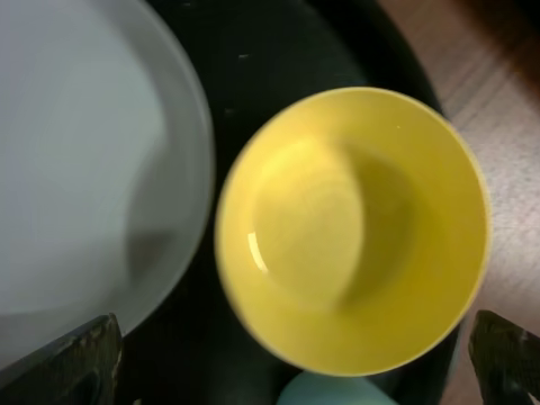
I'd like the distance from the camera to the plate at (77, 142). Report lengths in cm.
17.0 cm.

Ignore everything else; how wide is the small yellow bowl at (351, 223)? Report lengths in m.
0.120 m.

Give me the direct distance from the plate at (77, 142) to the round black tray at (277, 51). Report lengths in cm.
10.7 cm.

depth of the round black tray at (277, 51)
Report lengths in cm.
18.9 cm.

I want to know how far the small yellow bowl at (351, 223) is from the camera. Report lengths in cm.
19.8 cm.

